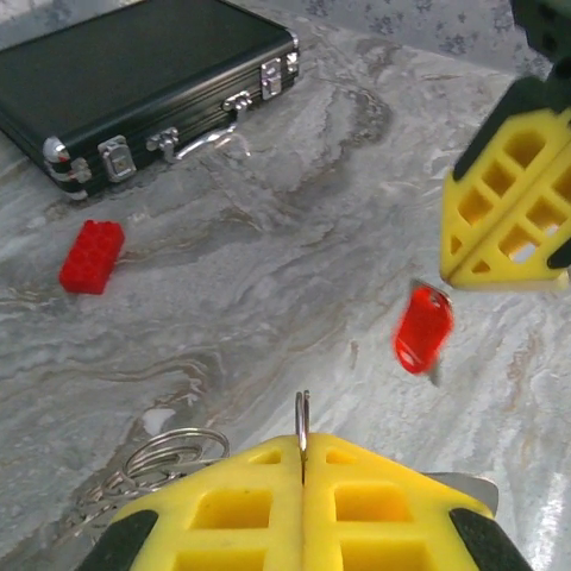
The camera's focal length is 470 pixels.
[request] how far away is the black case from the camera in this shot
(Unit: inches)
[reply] About 18 inches.
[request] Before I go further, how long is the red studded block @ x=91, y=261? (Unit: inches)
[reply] That's around 3 inches.
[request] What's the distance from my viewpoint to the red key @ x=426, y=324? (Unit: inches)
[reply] Approximately 7 inches.
